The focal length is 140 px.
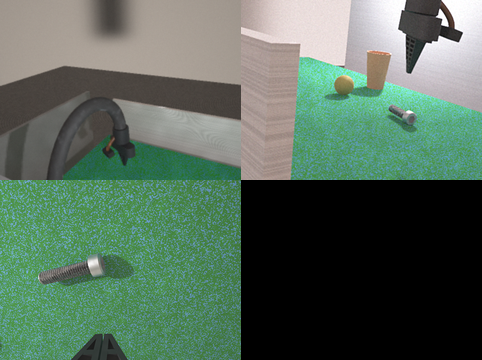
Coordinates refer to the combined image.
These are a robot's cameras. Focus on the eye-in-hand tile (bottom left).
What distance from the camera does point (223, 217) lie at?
186 millimetres

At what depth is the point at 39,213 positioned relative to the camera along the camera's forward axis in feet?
0.628

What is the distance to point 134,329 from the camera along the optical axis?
23.5 centimetres

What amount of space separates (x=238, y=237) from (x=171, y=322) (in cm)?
15.9

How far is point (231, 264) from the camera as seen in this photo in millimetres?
201

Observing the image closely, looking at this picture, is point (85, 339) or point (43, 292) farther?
point (85, 339)

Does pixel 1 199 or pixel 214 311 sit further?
pixel 214 311

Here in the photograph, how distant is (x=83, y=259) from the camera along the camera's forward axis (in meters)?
0.206

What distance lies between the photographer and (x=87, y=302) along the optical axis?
8.82 inches

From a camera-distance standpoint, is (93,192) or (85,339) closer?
(93,192)

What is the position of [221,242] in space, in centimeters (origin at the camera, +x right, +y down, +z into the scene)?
(14.2, -3.9, 19.4)

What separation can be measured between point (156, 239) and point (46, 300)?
0.197m

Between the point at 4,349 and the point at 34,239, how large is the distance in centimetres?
21.6

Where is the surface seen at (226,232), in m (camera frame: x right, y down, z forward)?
(0.145, -0.051, 0.191)

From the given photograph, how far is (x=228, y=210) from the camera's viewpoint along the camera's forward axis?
18.3 centimetres

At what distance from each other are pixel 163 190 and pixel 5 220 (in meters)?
0.221

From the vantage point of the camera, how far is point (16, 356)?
0.844 ft
